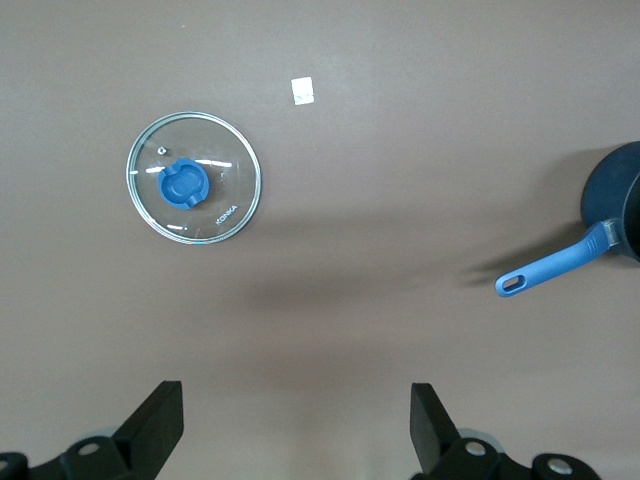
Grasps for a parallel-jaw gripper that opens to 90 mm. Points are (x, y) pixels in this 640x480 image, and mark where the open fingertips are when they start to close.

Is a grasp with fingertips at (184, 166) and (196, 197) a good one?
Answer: No

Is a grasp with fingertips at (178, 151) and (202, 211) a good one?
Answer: Yes

